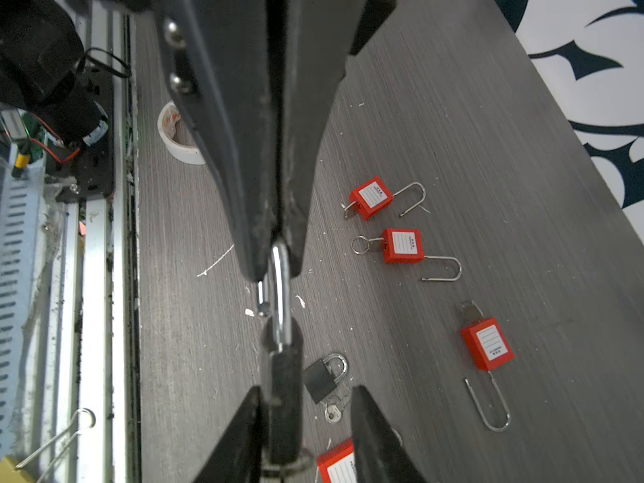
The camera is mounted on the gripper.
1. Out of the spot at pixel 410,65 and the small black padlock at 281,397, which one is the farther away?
The spot at pixel 410,65
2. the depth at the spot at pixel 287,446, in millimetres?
Around 73 mm
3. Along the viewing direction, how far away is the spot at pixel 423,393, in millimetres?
Around 309 mm
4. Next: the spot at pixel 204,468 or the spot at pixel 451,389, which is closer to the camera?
The spot at pixel 204,468
